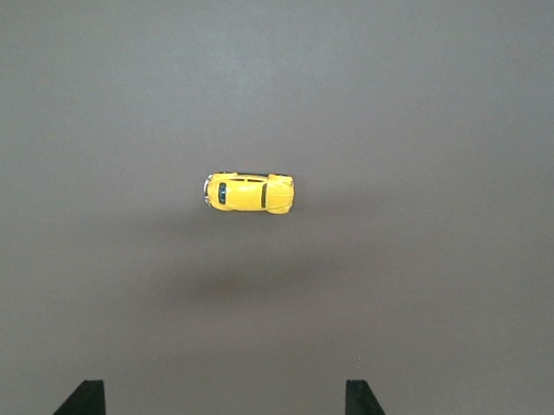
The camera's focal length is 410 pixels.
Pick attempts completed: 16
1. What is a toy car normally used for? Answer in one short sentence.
It is normally used for play or for display in a collection.
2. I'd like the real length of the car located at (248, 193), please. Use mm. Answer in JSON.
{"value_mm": 110}
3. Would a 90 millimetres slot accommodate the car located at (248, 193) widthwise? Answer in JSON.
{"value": true}
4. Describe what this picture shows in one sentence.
A small yellow toy car sits on a plain grey surface, with the two dark fingertips of a gripper showing at the bottom edge.
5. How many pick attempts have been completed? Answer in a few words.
16 pick attempts
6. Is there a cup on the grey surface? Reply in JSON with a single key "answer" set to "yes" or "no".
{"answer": "no"}
